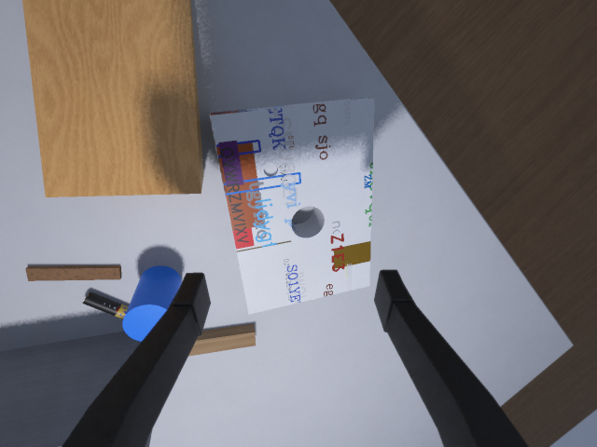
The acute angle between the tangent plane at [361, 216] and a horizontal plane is 0°.
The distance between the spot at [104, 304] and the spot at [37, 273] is 52mm.
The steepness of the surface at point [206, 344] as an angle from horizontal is 2°.
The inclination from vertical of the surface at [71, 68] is 73°.
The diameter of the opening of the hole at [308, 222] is 28mm.
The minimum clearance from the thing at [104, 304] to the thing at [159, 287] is 16mm.
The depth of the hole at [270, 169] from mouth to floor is 3mm.
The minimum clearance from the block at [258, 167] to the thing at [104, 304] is 93mm.
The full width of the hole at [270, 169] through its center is 10mm.
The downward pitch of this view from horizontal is 62°.
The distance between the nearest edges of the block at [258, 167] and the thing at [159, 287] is 53mm.
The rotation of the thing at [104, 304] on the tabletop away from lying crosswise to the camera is 41°.
